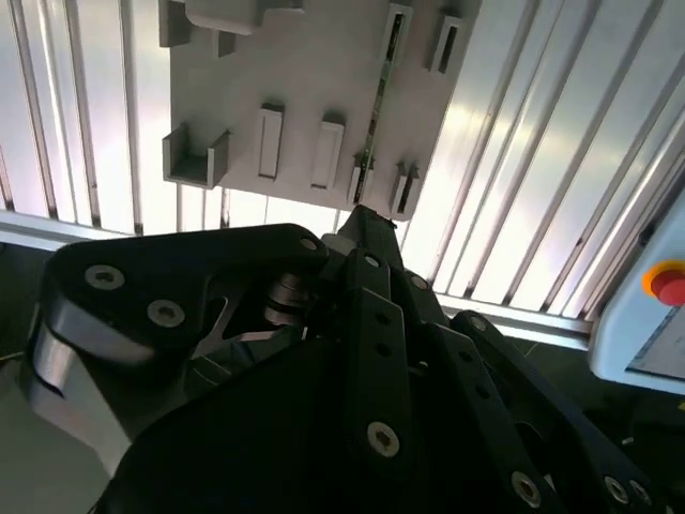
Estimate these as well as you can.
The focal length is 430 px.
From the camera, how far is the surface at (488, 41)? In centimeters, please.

About 29.8 centimeters.

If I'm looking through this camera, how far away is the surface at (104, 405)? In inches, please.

Estimated at 2.7 inches.

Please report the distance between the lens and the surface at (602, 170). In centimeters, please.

Roughly 34.2 centimeters.

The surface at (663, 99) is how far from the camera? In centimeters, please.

The camera is 31.2 centimeters from the surface at (663, 99).

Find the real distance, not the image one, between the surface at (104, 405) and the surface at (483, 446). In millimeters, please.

Roughly 64 millimeters in a straight line.

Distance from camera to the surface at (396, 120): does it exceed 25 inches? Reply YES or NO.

NO

